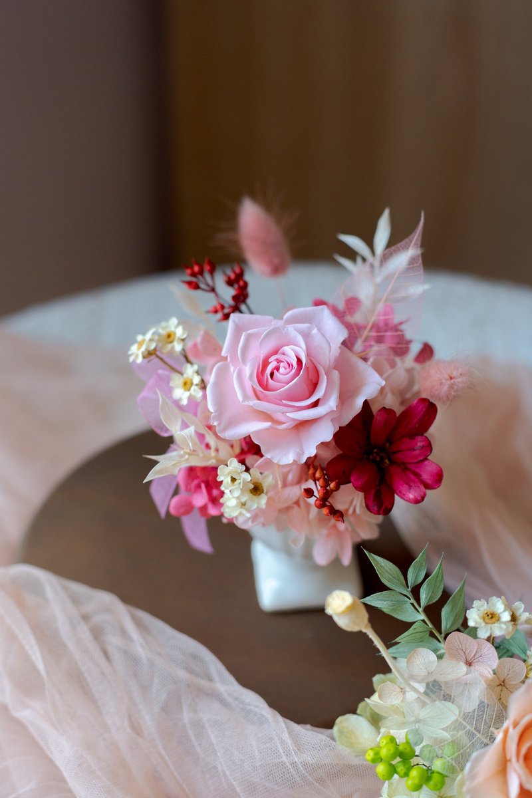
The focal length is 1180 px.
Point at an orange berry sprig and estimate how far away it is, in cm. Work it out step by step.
Position in the image: (323, 492)
Opposite edges: (310, 463), (335, 520)
Size in pixels = sqrt((335 - 310)^2 + (520 - 463)^2) = 62 px
Physical size ≈ 2.4 cm
Depth = focal length * physical size / size in pixels = 1180 * 2.4 / 62 = 45.7 cm
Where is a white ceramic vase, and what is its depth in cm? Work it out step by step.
Position in the image: (296, 573)
Opposite edges: (251, 558), (361, 594)
Size in pixels = sqrt((361 - 251)^2 + (594 - 558)^2) = 116 px
Physical size ≈ 5.6 cm
Depth = focal length * physical size / size in pixels = 1180 * 5.6 / 116 = 57.0 cm
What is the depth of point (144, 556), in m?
0.614
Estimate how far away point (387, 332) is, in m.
0.497
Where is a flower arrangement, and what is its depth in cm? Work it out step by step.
Position in the image: (295, 396)
Opposite edges: (161, 514), (419, 280)
Size in pixels = sqrt((419 - 161)^2 + (514 - 280)^2) = 348 px
Physical size ≈ 14.1 cm
Depth = focal length * physical size / size in pixels = 1180 * 14.1 / 348 = 47.8 cm
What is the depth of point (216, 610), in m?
0.577
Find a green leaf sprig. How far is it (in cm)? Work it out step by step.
Position in the image: (415, 606)
Opposite edges: (364, 549), (443, 653)
Size in pixels = sqrt((443 - 364)^2 + (653 - 549)^2) = 131 px
Physical size ≈ 4.8 cm
Depth = focal length * physical size / size in pixels = 1180 * 4.8 / 131 = 43.2 cm
